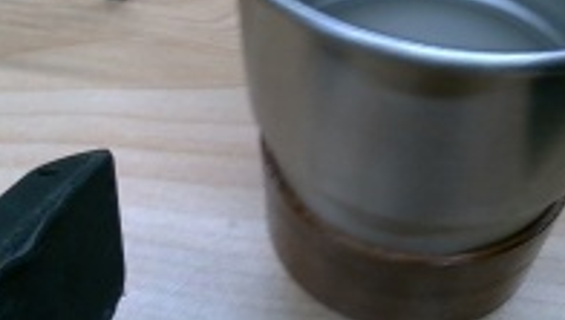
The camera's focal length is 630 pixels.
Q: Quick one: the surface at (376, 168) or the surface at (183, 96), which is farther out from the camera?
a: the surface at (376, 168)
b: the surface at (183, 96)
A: b
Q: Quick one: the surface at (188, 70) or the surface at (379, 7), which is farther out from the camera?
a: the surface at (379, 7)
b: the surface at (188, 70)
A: b
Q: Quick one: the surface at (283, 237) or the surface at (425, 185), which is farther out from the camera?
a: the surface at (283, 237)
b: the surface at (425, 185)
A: a
